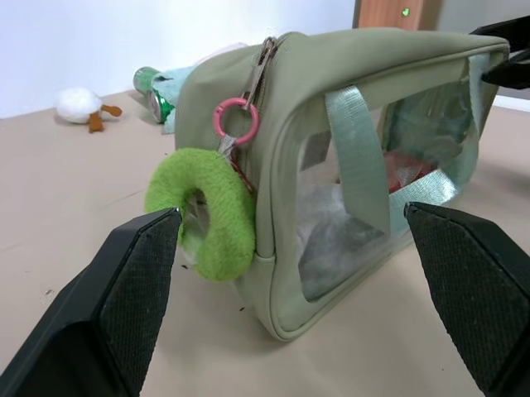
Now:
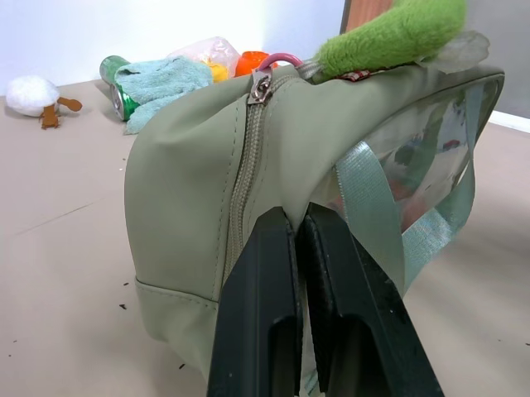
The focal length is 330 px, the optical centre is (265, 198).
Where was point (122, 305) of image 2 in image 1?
[184, 265]
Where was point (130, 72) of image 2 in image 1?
[164, 78]
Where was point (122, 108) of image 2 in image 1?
[158, 111]
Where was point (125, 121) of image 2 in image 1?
[162, 123]
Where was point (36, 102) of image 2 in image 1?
[83, 110]
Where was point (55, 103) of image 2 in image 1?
[99, 110]
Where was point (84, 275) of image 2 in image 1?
hidden
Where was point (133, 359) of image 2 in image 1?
[197, 306]
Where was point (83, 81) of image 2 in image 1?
[118, 92]
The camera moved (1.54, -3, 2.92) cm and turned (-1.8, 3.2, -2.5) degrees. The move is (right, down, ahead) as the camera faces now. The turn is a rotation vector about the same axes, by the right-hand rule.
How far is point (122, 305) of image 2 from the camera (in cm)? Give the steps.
Same point in image 1: (184, 265)
Lens distortion: small
Corrected for the turn = (184, 265) rotated by (1.8, -3.2, 2.5) degrees = (162, 251)
Parallax in y = 251 - 305 = -54 px
Pixels from centre = 251 - 198 = 53 px
Depth = (focal length × move down - pixels from centre × move ahead) / parallax = (330 × (-3) - 53 × 2.92) / (-54) = (-990 - 154.76) / (-54) = -1144.76 / (-54) = 21.2 cm
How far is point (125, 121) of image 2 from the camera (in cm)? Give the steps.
Same point in image 1: (162, 123)
Lens distortion: small
Corrected for the turn = (162, 123) rotated by (1.8, -3.2, 2.5) degrees = (144, 105)
Parallax in x = 144 - 125 = 19 px
Pixels from centre = 144 - 265 = -121 px
Depth = (focal length × move right - pixels from centre × move ahead) / parallax = (330 × 1.54 - (-121) × 2.92) / 19 = (508.2 - (-353.32)) / 19 = 861.52 / 19 = 45.3 cm
